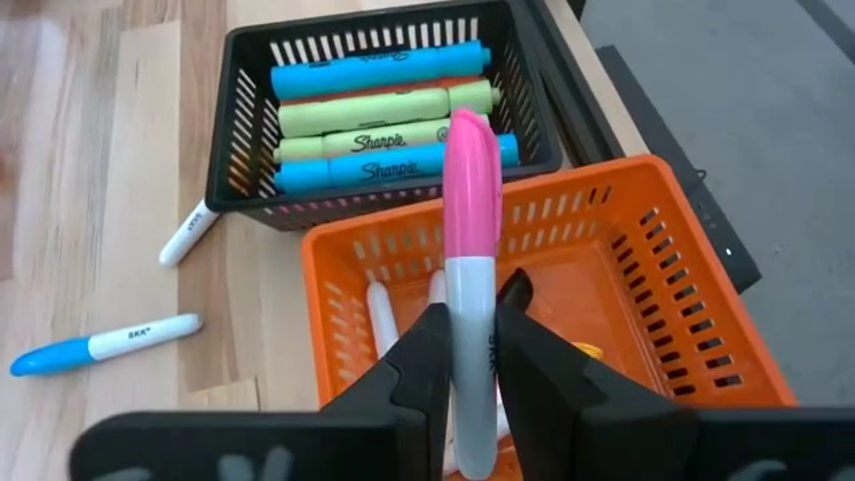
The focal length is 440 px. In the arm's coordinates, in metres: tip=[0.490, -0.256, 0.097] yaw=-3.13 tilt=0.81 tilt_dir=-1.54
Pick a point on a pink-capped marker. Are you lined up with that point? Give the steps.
Pink-capped marker: at (470, 254)
Where the gripper would land if it went straight down: (470, 315)
Gap right in the picture ≈ 0.000 m
Gap up in the picture ≈ 0.010 m
Picture right, in the arm's axes = (cos(yaw), sin(yaw)) = (cos(-3.13), sin(-3.13)) = (-1.000, -0.012)
Picture up, in the arm's axes = (-sin(yaw), cos(yaw)) = (0.012, -1.000)
Move = gap right * picture right + gap up * picture up = 0.000 * (-1.000, -0.012) + 0.010 * (0.012, -1.000) = (0.000, -0.010) m
New position = tip + move = (0.490, -0.256) + (0.000, -0.010) = (0.490, -0.266) m
Distance to move = sqrt(0.000^2 + (-0.010)^2) = 0.010 m
Lined up (within 0.02 m)? 0.010 < 0.02, so yes
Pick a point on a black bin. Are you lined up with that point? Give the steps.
Black bin: at (254, 99)
Where the gripper would land if it went straight down: (470, 315)
Gap right in the picture ≈ -0.105 m
Gap up in the picture ≈ 0.138 m
Picture right, in the arm's axes = (cos(yaw), sin(yaw)) = (cos(-3.13), sin(-3.13)) = (-1.000, -0.012)
Picture up, in the arm's axes = (-sin(yaw), cos(yaw)) = (0.012, -1.000)
Move = gap right * picture right + gap up * picture up = -0.105 * (-1.000, -0.012) + 0.138 * (0.012, -1.000) = (0.107, -0.137) m
New position = tip + move = (0.490, -0.256) + (0.107, -0.137) = (0.597, -0.393) m
Distance to move = sqrt(0.107^2 + (-0.137)^2) = 0.174 m
Lined up (within 0.02 m)? 0.174 >= 0.02, so no
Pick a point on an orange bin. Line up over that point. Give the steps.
Orange bin: at (668, 289)
Where the gripper would land if it went straight down: (470, 315)
Gap right in the picture ≈ 0.090 m
Gap up in the picture ≈ 0.031 m
Picture right, in the arm's axes = (cos(yaw), sin(yaw)) = (cos(-3.13), sin(-3.13)) = (-1.000, -0.012)
Picture up, in the arm's axes = (-sin(yaw), cos(yaw)) = (0.012, -1.000)
Move = gap right * picture right + gap up * picture up = 0.090 * (-1.000, -0.012) + 0.031 * (0.012, -1.000) = (-0.090, -0.032) m
New position = tip + move = (0.490, -0.256) + (-0.090, -0.032) = (0.400, -0.288) m
Distance to move = sqrt((-0.090)^2 + (-0.032)^2) = 0.096 m
Lined up before the move (within 0.02 m)? 0.096 >= 0.02, so no
